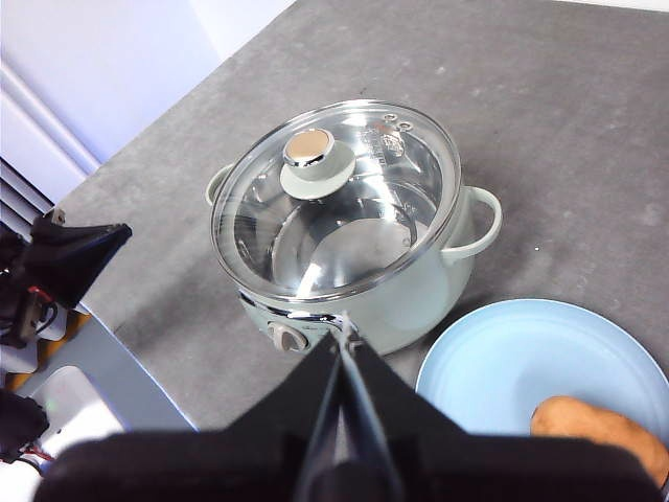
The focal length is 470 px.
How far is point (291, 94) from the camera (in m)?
0.783
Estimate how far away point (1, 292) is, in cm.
41.4
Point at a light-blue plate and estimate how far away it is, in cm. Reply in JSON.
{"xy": [512, 355], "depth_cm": 43.2}
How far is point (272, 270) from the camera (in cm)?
49.3
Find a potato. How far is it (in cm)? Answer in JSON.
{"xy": [562, 415], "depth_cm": 34.5}
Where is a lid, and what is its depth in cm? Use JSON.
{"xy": [315, 224], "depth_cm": 53.9}
